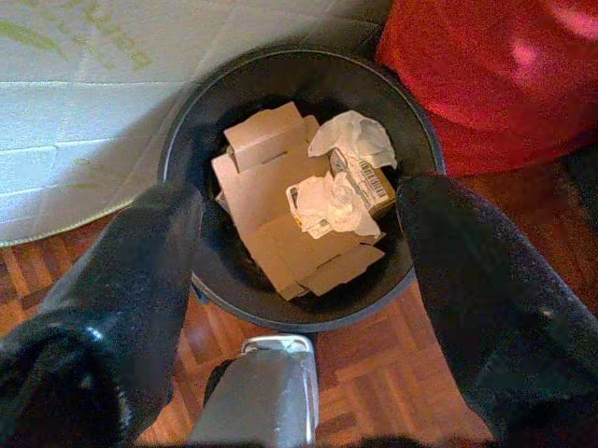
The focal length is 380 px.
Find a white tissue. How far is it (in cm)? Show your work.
Position in the image: (362, 139)
Edges: (352, 157), (360, 113)
Apparent size = sqrt((360 - 352)^2 + (157 - 113)^2) = 45 px
Actual size: about 5.7 cm
Depth = focal length * actual size / apparent size = 380 * 5.7 / 45 = 48.1 cm
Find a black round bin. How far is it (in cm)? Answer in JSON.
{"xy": [327, 83], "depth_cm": 45.2}
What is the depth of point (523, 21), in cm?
25.2
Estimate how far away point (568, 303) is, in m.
0.06
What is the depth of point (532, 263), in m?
0.06
